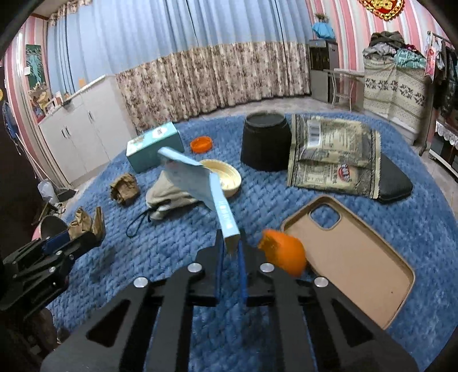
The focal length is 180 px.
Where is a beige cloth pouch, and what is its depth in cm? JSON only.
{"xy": [169, 195], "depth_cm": 19.9}
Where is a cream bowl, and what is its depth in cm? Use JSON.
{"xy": [225, 177], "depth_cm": 21.8}
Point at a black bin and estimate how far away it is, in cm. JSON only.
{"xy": [264, 142], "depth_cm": 21.5}
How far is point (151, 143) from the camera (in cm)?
28.0
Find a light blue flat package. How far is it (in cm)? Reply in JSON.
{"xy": [200, 183], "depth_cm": 15.2}
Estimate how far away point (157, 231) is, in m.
0.186
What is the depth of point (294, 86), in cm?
236.3
